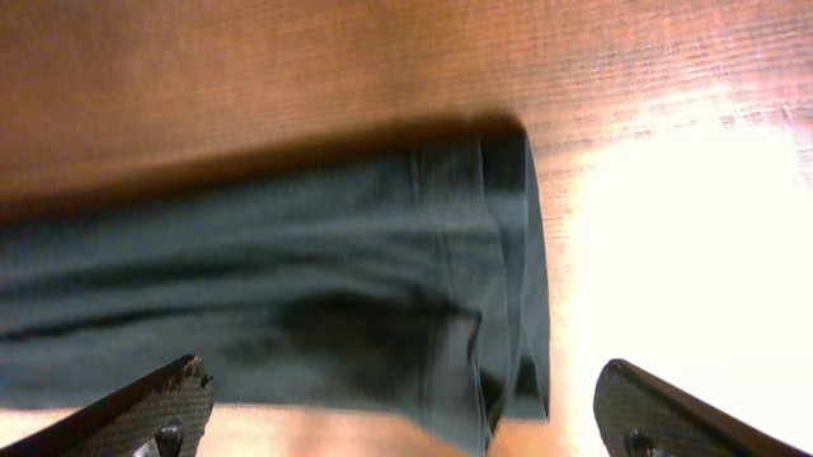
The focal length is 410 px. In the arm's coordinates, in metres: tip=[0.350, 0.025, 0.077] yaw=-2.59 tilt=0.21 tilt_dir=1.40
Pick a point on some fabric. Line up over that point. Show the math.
Fabric: at (346, 279)
Spot straight below the gripper: (432, 205)
Gap right in the picture ≈ -0.040 m
Gap up in the picture ≈ -0.047 m
Picture right, in the arm's axes = (cos(yaw), sin(yaw)) = (cos(-2.59), sin(-2.59)) = (-0.852, -0.524)
Picture up, in the arm's axes = (-sin(yaw), cos(yaw)) = (0.524, -0.852)
Move = gap right × picture right + gap up × picture up = -0.040 × (-0.852, -0.524) + (-0.047) × (0.524, -0.852) = (0.009, 0.061) m
Target = tip + move = (0.350, 0.025) + (0.009, 0.061) = (0.359, 0.086) m
Length of the move = √(0.009² + 0.061²) = 0.062 m
Lined up already (within 0.02 m)? 0.062 ≥ 0.02, so no
